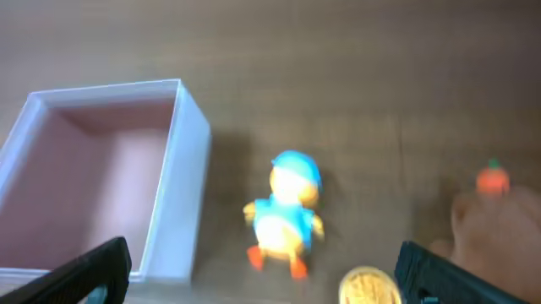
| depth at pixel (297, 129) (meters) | 0.348 |
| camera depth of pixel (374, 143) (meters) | 0.324 |
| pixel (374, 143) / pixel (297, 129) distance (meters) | 0.094 |
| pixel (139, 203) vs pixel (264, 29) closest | pixel (139, 203) |
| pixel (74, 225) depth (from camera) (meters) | 0.333 |
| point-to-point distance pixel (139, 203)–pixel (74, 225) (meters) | 0.085 |
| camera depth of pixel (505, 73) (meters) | 0.340 |
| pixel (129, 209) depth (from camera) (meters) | 0.332 |
